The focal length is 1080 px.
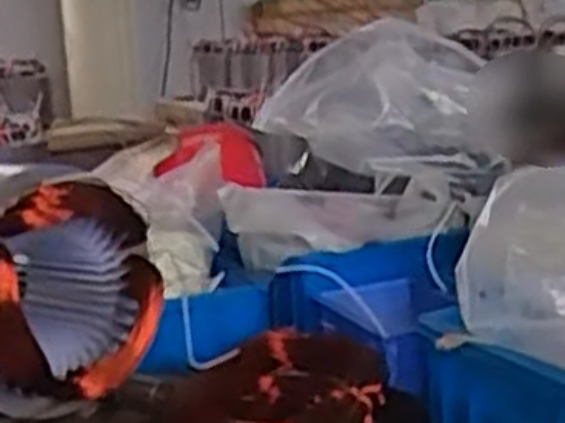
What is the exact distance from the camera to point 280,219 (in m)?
0.920

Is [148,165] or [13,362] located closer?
[13,362]

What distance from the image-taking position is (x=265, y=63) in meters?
2.473

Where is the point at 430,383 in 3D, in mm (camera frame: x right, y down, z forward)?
(101, 118, 739)

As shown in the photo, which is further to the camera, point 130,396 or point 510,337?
point 130,396

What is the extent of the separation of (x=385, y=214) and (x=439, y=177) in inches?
3.76

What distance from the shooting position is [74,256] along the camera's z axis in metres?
0.733

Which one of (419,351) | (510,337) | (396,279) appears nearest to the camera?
(510,337)

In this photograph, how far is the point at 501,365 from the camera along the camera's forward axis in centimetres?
65.4

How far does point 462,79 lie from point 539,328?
16.26 inches

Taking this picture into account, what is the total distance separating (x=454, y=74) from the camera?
1.011 m

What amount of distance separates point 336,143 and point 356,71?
80mm

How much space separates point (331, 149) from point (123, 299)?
0.331 meters

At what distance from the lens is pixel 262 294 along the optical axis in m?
0.898

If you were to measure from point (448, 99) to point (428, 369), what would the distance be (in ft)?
1.180

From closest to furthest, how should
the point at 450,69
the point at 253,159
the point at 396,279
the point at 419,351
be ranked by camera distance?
the point at 419,351
the point at 396,279
the point at 450,69
the point at 253,159

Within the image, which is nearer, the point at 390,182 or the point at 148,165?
the point at 390,182

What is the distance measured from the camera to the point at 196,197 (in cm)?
96.2

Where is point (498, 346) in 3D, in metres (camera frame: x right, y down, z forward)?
(0.133, 0.083, 0.662)

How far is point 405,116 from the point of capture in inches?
40.22

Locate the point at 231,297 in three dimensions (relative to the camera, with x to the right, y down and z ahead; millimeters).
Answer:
(-42, 72, 911)

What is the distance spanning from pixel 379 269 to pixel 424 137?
16.0 cm

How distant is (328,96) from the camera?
1075mm
